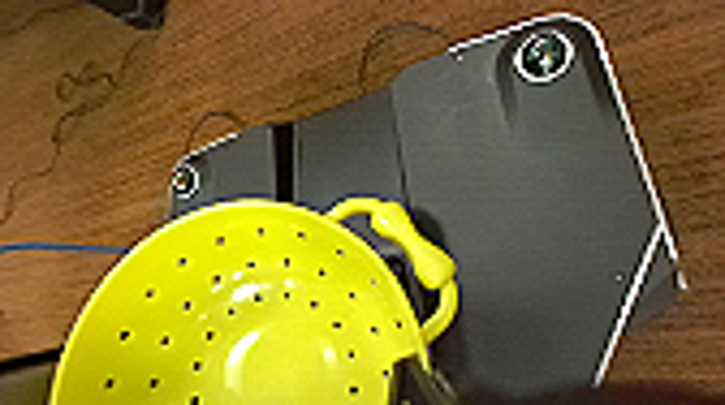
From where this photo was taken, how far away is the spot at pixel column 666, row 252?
about 335 mm
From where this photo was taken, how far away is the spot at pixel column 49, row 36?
about 1147 mm
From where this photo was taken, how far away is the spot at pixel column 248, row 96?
about 903 mm
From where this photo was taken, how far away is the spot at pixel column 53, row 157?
about 1142 mm
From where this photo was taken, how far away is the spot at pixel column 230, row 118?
about 893 mm
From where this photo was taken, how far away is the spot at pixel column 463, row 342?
about 389 mm
